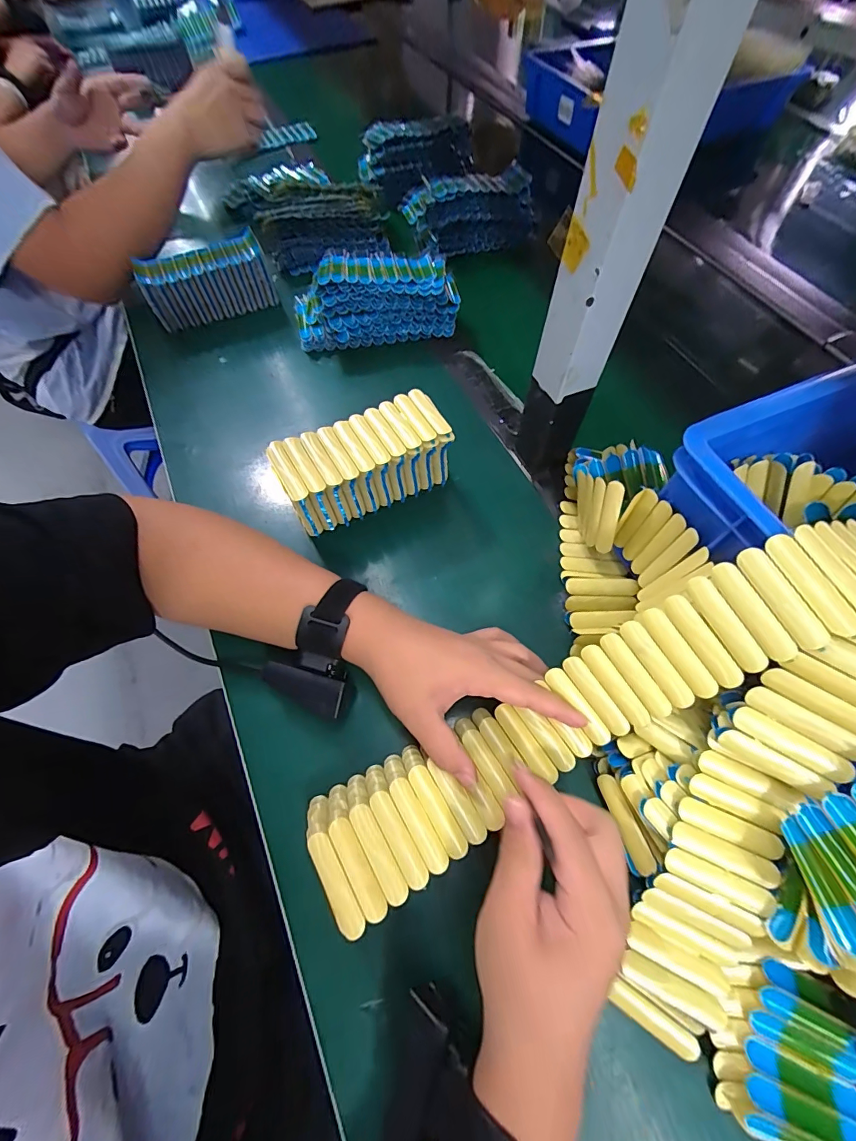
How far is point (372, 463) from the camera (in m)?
0.381
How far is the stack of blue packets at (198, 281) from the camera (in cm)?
55.6
